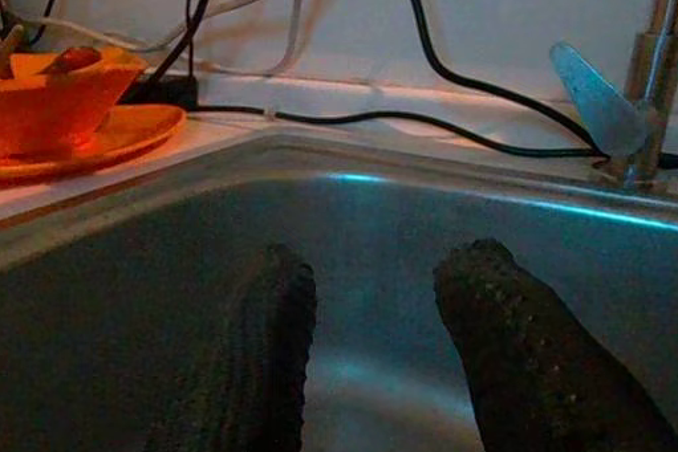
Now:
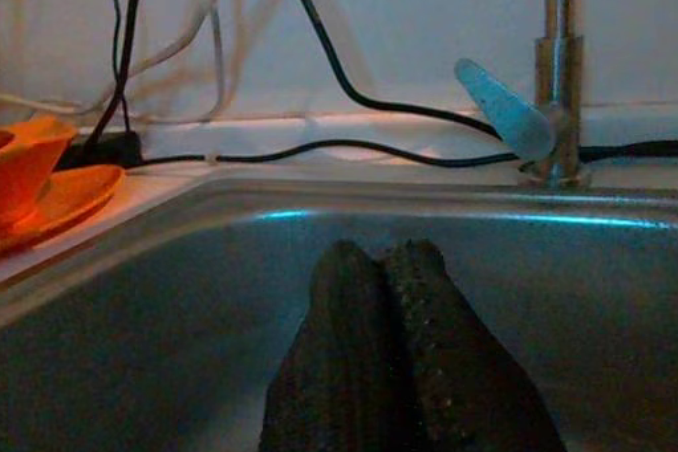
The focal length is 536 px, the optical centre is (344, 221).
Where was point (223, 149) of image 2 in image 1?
[283, 106]
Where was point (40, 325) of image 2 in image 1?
[99, 247]
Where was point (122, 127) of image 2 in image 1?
[184, 71]
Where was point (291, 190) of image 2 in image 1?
[352, 154]
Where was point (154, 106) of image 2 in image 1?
[217, 55]
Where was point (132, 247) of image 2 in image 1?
[191, 186]
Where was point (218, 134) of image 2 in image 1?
[279, 91]
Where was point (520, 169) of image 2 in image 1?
[594, 165]
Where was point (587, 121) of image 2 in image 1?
[670, 127]
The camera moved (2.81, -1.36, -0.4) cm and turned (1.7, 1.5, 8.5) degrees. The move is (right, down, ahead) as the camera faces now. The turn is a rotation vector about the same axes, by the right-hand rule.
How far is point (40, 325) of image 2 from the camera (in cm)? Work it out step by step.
Match in image 1: (99, 247)
Lens distortion: small
Without the rotation = (99, 247) rotated by (-1.7, -1.5, -8.5) degrees = (89, 301)
Shift in x = 89 − 40 = 49 px
Pixels from centre = 89 − 344 = -255 px
Depth = (focal length × move right − pixels from centre × move ahead) / shift = (536 × 2.81 − (-255) × (-0.4)) / 49 = (1506.16 − 102) / 49 = 1404.16 / 49 = 28.7 cm
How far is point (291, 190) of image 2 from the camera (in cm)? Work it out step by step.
Match in image 1: (352, 154)
Lens distortion: small
Without the rotation = (352, 154) rotated by (-1.7, -1.5, -8.5) degrees = (329, 171)
Shift in x = 329 − 291 = 38 px
Pixels from centre = 329 − 344 = -15 px
Depth = (focal length × move right − pixels from centre × move ahead) / shift = (536 × 2.81 − (-15) × (-0.4)) / 38 = (1506.16 − 6) / 38 = 1500.16 / 38 = 39.5 cm
